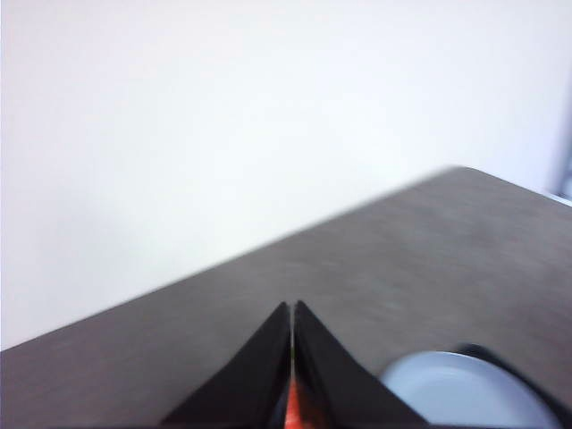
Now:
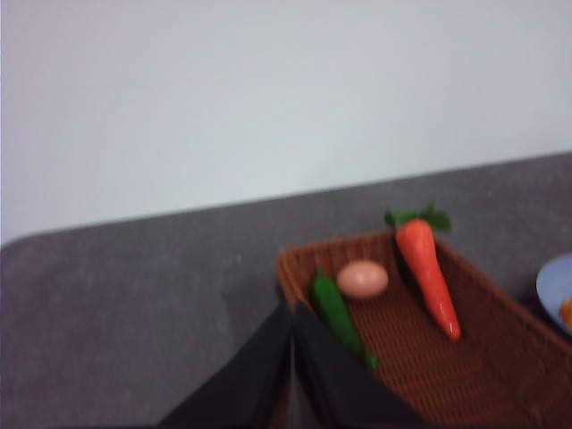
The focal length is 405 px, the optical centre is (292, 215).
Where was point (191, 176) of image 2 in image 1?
[7, 310]
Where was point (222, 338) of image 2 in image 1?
out of view
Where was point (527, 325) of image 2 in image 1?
out of view
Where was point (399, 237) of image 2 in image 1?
hidden
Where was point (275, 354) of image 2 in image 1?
on the gripper
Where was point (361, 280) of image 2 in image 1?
out of view
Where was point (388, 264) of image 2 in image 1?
hidden
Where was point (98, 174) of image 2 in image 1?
out of view
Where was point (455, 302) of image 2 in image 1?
out of view
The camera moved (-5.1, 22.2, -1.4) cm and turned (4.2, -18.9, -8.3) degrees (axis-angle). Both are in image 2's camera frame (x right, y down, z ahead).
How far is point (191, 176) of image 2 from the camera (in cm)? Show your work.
Match in image 1: (7, 310)
Lens distortion: small
With the camera's turn undone = (7, 310) rotated by (-4.2, 18.9, 8.3) degrees = (161, 297)
Shift in y = 297 - 176 = 121 px
Pixels from centre = 297 - 215 = 82 px
Depth = (focal length * move down - pixels from centre * move ahead) / shift = (405 * 22.2 - 82 * (-1.4)) / 121 = (8991 - (-114.8)) / 121 = 9105.8 / 121 = 75.3 cm
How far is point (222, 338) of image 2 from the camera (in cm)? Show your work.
Match in image 1: out of view, so can't triangulate
Depth ≈ 45.4 cm
